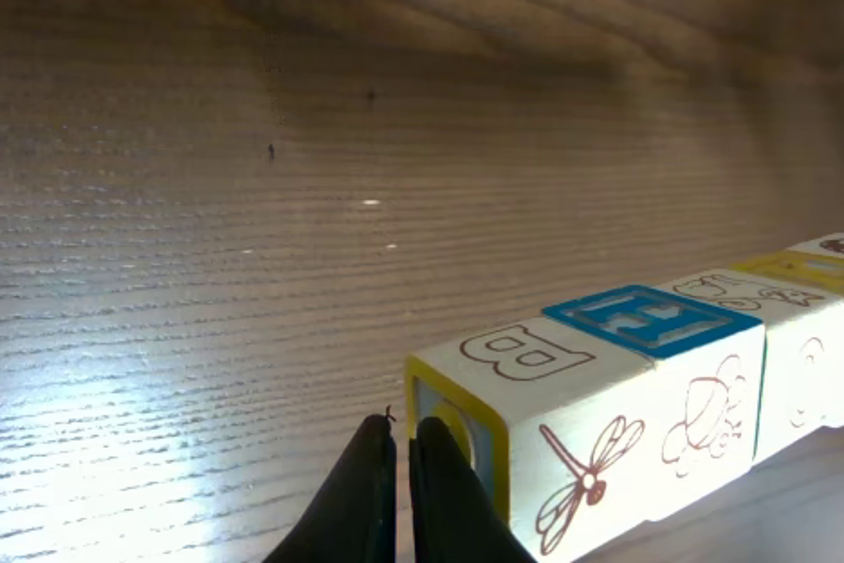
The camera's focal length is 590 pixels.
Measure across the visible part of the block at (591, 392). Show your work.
Physical size: about 4.2 cm
Edges: (561, 305), (636, 523)
Apparent size = sqrt((636 - 561)^2 + (523 - 305)^2) = 231 px
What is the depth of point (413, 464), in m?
0.080
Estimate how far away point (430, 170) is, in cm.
21.2
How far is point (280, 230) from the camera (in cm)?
18.8
